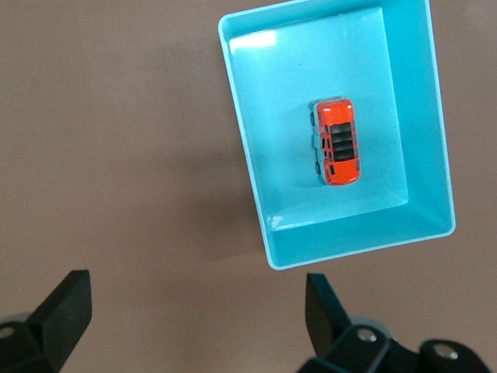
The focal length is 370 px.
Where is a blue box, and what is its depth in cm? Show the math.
Location: (357, 43)
Opposite edges: (243, 143), (440, 101)
Size in pixels = sqrt((440 - 243)**2 + (143 - 101)**2) = 201 px
True size ~ 25.9 cm
Distance = focal length * true size / size in pixels = 370 * 25.9 / 201 = 47.7 cm
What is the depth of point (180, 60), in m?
0.53
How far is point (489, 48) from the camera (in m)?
0.52
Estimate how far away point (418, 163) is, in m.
0.50
